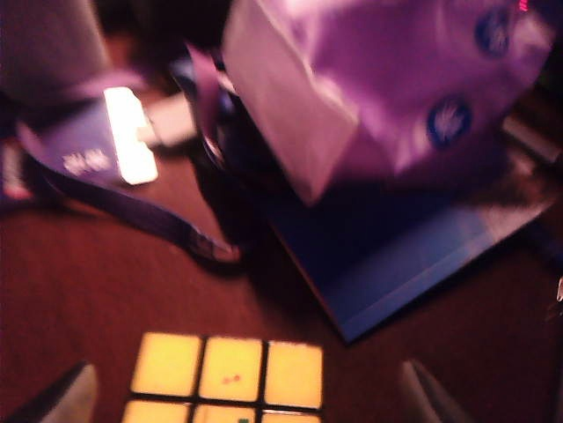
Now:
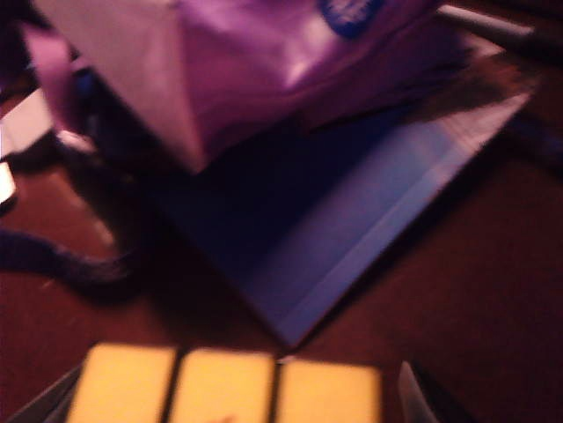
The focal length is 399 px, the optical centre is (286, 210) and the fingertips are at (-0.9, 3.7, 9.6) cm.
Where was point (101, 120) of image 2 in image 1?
[231, 133]
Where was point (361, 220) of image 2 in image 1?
[412, 268]
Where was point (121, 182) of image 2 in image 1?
[241, 191]
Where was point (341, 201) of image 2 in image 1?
[400, 250]
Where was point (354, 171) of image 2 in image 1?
[413, 231]
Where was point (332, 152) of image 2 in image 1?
[399, 212]
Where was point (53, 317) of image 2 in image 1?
[178, 276]
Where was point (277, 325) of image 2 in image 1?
[340, 326]
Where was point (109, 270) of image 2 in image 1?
[227, 253]
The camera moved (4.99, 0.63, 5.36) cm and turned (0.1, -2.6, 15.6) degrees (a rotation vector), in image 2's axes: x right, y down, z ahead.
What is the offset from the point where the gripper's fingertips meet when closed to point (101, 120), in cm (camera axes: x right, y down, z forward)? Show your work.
Match in image 1: (231, 133)
Lens distortion: small
Without the rotation = (231, 133) rotated by (-0.1, 2.6, -15.6) degrees = (231, 149)
Parallax in x = 231 - 101 = 130 px
Pixels from centre = 231 - 286 = -55 px
Depth = (focal length * move right - pixels from centre * move ahead) / parallax = (399 * 4.99 - (-55) * 5.36) / 130 = (1991.01 - (-294.8)) / 130 = 2285.81 / 130 = 17.6 cm
Right of the camera = (x - centre x) * depth / focal length = (101 - 286) * 17.6 / 399 = -8.2 cm
Down from the camera = (y - centre y) * depth / focal length = (120 - 210) * 17.6 / 399 = -4.0 cm
From the fingertips = (right, down, depth) - fingertips = (-8.2, -4.0, 17.6) - (-0.9, 3.7, 9.6) = (-7.3, -7.7, 8.0) cm
Between the fingers? no
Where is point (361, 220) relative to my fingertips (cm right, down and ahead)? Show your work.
Match in image 1: (412, 268)
Lens distortion: small
Without the rotation = (412, 268) rotated by (-0.1, 2.6, -15.6) degrees = (443, 231)
Parallax in x = 443 - 361 = 82 px
Pixels from centre = 443 - 286 = 157 px
Depth = (focal length * move right - pixels from centre * move ahead) / parallax = (399 * 4.99 - 157 * 5.36) / 82 = (1991.01 - 841.52) / 82 = 1149.49 / 82 = 14.0 cm
Right of the camera = (x - centre x) * depth / focal length = (361 - 286) * 14.0 / 399 = 2.6 cm
Down from the camera = (y - centre y) * depth / focal length = (220 - 210) * 14.0 / 399 = 0.4 cm
From the fingertips = (right, down, depth) - fingertips = (2.6, 0.4, 14.0) - (-0.9, 3.7, 9.6) = (3.5, -3.3, 4.4) cm
Between the fingers? no
